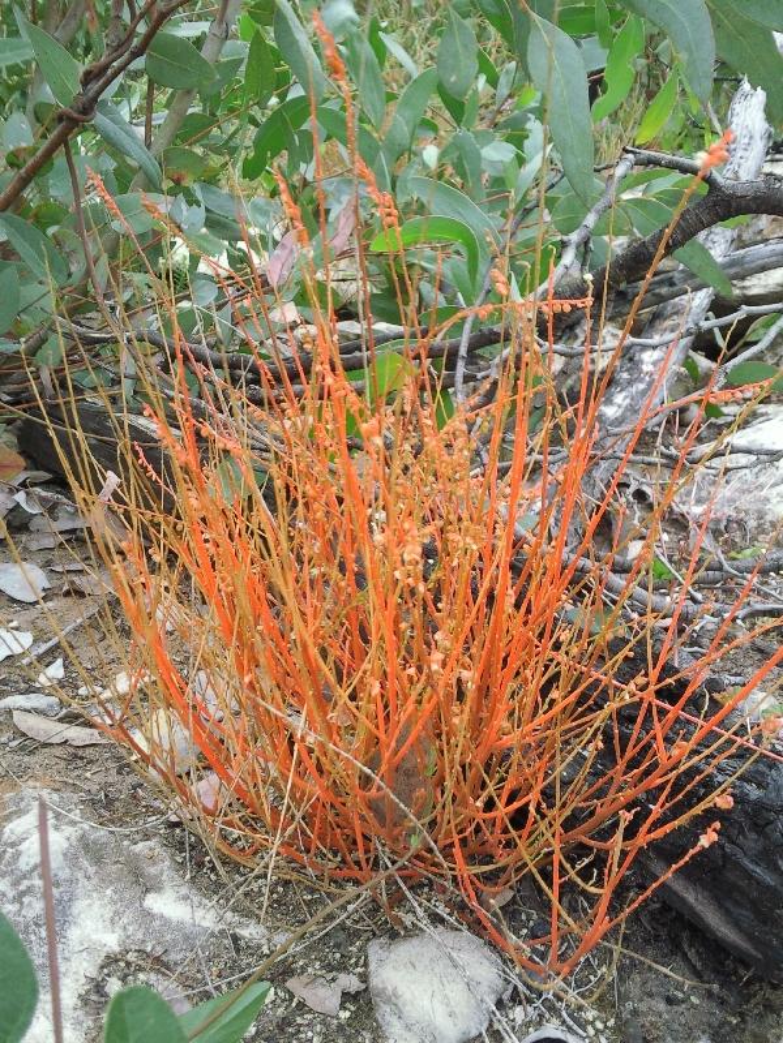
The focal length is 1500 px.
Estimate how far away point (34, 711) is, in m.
1.13
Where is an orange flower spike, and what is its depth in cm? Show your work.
Location: (330, 50)
Edges: (315, 12), (343, 82)
Span in pixels = √((343 − 315)² + (82 − 12)²) = 75 px
True span ≈ 4.0 cm
Depth = focal length × true span / span in pixels = 1500 × 4.0 / 75 = 80.0 cm
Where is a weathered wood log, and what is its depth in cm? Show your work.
Location: (93, 447)
Edges: (18, 424), (165, 472)
Span in pixels = √((165 − 18)² + (472 − 424)²) = 155 px
True span ≈ 13.9 cm
Depth = focal length × true span / span in pixels = 1500 × 13.9 / 155 = 134.5 cm
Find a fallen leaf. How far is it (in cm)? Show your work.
Location: (56, 730)
Edges: (13, 720), (110, 741)
Span in pixels = √((110 − 13)² + (741 − 720)²) = 99 px
True span ≈ 7.2 cm
Depth = focal length × true span / span in pixels = 1500 × 7.2 / 99 = 109.1 cm
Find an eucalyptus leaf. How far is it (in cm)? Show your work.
Location: (564, 102)
Edges: (543, 18), (589, 205)
Span in pixels = √((589 − 543)² + (205 − 18)²) = 193 px
True span ≈ 11.1 cm
Depth = focal length × true span / span in pixels = 1500 × 11.1 / 193 = 86.3 cm
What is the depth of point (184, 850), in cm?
99.8
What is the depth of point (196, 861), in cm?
99.2
